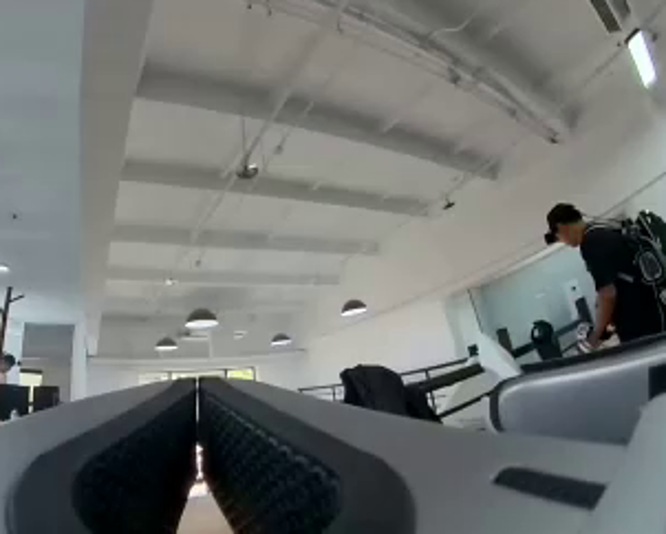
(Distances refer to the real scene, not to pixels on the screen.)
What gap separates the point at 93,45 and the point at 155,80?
203.2 cm

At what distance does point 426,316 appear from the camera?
7570 millimetres

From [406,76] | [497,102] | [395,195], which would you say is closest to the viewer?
[406,76]

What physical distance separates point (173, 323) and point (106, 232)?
17.288 feet

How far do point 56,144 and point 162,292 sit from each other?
4051 mm

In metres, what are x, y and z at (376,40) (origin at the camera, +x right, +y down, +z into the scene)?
(0.479, -1.832, 2.548)

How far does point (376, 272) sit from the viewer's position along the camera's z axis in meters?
7.791

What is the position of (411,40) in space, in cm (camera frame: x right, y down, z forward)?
(77.0, -180.1, 254.3)

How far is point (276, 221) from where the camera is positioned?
5717 millimetres

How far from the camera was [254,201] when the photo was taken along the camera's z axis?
4910 millimetres

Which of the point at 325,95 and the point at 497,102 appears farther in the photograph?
the point at 497,102

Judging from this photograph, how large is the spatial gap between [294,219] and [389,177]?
169.9 centimetres

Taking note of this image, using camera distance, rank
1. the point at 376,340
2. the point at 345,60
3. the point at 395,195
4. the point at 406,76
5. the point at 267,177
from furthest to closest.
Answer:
the point at 376,340, the point at 395,195, the point at 267,177, the point at 406,76, the point at 345,60

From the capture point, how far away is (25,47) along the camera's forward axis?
1.522 m

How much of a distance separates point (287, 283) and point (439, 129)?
4267 mm

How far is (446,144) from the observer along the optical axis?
4814 mm

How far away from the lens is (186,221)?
496.0cm

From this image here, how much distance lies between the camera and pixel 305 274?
7747mm

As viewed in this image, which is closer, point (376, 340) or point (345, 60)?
point (345, 60)

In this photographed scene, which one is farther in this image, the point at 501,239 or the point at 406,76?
the point at 501,239

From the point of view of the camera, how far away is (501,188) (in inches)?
254.86

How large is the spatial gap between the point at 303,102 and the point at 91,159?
2540 millimetres

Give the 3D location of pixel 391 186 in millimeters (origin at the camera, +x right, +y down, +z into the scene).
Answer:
(997, -1299, 5704)
